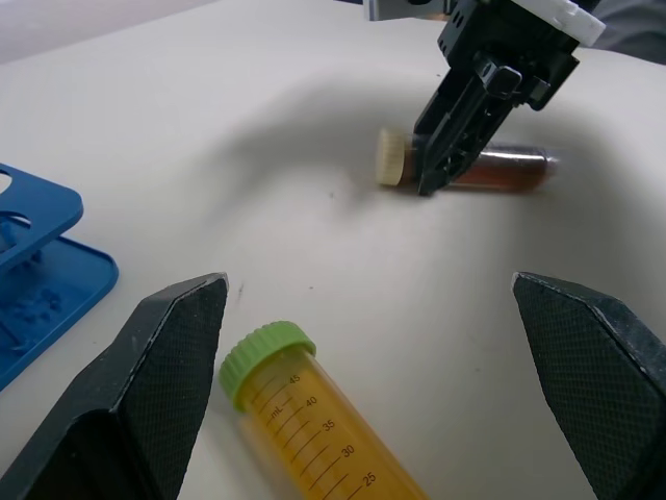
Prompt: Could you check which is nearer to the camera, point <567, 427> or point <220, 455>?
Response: Point <567, 427> is in front.

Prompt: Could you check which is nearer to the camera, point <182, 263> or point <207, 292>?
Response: Point <207, 292> is in front.

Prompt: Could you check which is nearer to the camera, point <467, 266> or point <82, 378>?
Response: Point <82, 378> is in front.

